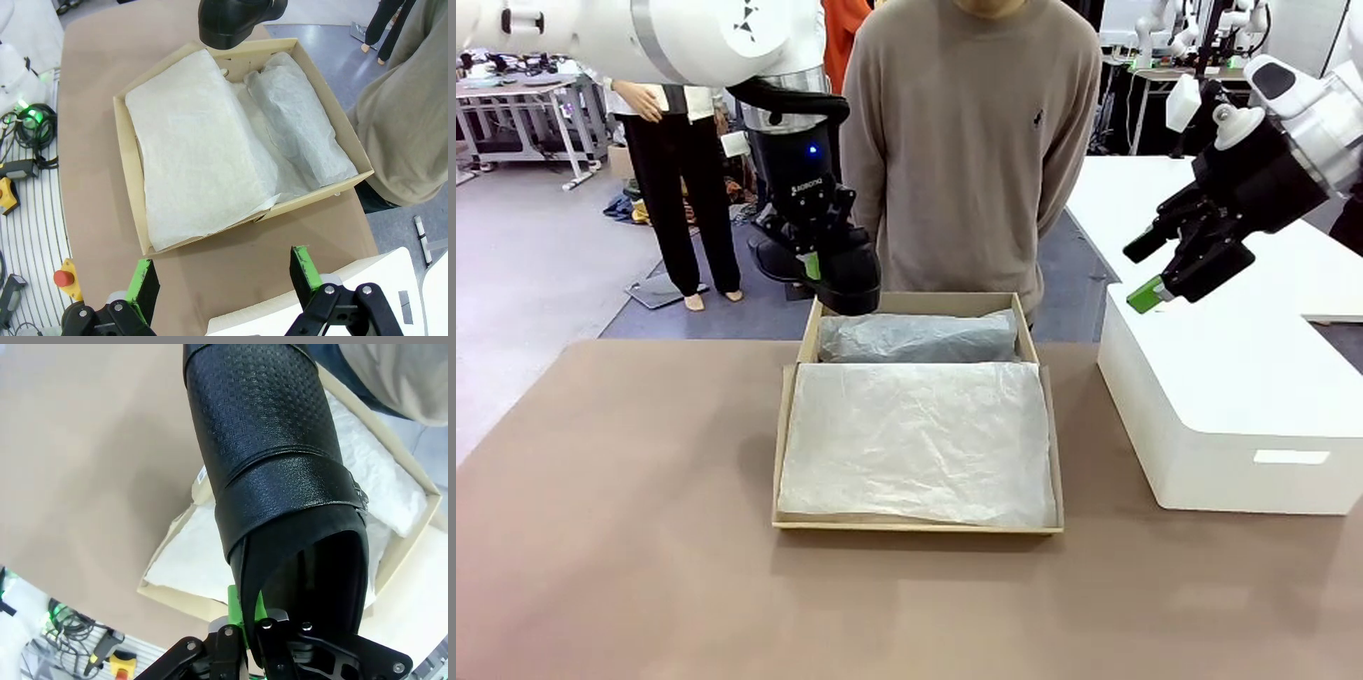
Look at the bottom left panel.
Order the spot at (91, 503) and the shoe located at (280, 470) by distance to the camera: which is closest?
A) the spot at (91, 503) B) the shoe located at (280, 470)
B
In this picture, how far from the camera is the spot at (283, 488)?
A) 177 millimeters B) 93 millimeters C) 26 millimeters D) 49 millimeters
B
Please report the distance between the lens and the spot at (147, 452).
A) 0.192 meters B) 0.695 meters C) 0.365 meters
C
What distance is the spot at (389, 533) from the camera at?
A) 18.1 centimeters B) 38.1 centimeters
B
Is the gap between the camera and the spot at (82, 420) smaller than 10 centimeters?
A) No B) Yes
A
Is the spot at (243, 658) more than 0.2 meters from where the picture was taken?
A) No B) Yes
A
